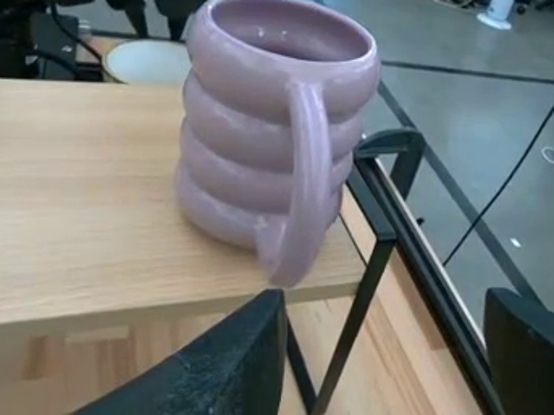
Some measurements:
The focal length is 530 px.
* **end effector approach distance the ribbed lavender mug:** 11.6 centimeters.
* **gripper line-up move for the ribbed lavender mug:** Left by 4.3 centimeters, up by 1.3 centimeters.
